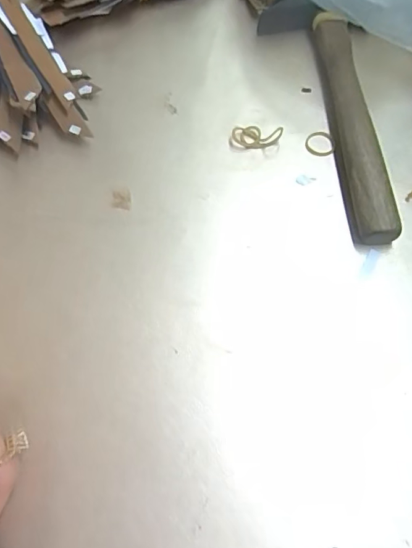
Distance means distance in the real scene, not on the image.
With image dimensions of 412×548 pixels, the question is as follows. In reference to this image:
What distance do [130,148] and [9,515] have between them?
232 millimetres

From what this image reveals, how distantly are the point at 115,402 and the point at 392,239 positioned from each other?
191mm

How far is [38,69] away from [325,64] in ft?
0.663

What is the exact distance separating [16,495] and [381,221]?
250mm

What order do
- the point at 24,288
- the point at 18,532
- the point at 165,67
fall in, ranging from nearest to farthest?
the point at 18,532
the point at 24,288
the point at 165,67

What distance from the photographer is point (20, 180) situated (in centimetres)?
29.2

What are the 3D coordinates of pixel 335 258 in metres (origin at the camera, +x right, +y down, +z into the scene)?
(0.081, -0.010, 0.278)

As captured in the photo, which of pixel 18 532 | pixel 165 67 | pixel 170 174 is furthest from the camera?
pixel 165 67

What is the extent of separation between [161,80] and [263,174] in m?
0.109

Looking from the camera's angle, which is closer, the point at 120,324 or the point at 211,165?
the point at 120,324

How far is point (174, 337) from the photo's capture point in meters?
0.252

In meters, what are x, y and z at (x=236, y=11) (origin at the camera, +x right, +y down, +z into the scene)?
(0.025, -0.214, 0.359)

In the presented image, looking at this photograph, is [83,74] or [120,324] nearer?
[120,324]

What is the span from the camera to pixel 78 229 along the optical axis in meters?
0.281

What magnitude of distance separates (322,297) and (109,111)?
19.8cm

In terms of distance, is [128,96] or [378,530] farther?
[128,96]

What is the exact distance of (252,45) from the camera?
1.125 ft

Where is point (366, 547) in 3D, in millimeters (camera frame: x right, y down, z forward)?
(78, 133, 215)

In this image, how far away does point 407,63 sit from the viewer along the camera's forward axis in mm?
337

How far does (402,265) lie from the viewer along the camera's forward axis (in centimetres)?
27.5

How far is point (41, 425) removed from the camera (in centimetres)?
23.3

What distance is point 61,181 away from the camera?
0.958 feet

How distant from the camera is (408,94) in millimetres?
327
